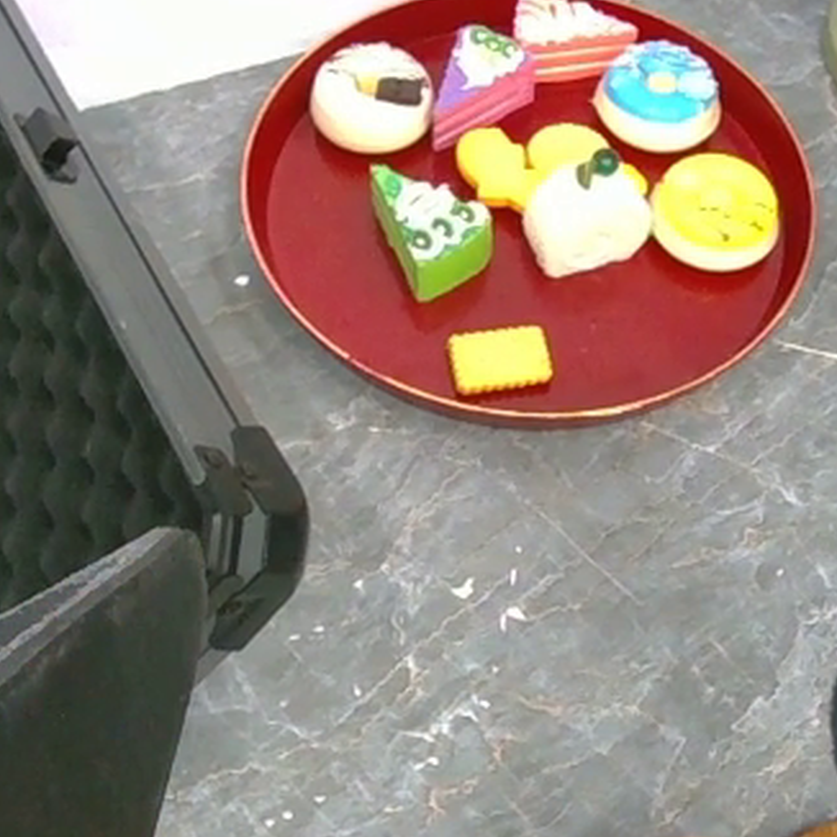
Q: Sweeping across the image from its left edge, which of the yellow donut at (717, 206) or the white donut at (368, 83) would the gripper draw level with first?
A: the white donut
Q: For the yellow donut at (717, 206) to come late in a sideways sweep across the picture, which side should the sweep start on, left or right?
A: left
Q: Relative to the red tray at (655, 322), is the camera's pointing error a rightward one?
A: no
